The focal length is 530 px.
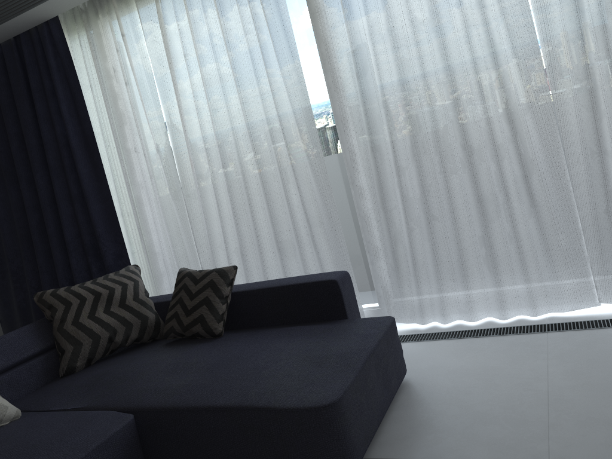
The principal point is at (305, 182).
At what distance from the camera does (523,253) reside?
2.78 meters

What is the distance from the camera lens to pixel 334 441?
1761 mm

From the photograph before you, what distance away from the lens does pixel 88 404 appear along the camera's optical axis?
2.24 meters

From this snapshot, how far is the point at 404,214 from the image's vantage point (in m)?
3.01

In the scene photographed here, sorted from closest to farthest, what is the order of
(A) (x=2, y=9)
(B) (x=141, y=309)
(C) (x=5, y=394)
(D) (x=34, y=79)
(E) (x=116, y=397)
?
1. (E) (x=116, y=397)
2. (C) (x=5, y=394)
3. (B) (x=141, y=309)
4. (A) (x=2, y=9)
5. (D) (x=34, y=79)

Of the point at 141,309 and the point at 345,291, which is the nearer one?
the point at 345,291

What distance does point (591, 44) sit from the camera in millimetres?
2552

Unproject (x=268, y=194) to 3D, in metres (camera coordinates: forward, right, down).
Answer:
(3.39, -0.24, 0.08)

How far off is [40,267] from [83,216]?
24.6 inches

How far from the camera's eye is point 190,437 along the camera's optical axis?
200 centimetres

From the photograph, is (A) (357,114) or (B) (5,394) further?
(A) (357,114)

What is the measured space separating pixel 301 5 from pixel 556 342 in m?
2.35

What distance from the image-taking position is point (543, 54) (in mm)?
2630

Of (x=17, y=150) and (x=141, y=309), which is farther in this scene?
(x=17, y=150)

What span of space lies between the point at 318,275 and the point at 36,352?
1495 millimetres

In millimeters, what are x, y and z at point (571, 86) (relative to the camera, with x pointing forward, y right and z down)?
(2633, 1325, -476)

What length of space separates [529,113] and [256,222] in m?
1.78

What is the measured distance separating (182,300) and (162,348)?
0.26 meters

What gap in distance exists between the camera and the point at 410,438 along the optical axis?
1960 mm

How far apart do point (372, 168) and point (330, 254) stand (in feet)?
2.06

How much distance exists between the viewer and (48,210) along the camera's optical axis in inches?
163

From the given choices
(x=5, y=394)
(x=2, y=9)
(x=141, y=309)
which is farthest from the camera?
(x=2, y=9)

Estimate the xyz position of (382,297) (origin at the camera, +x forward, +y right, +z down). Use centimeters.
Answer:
(328, 48, 71)
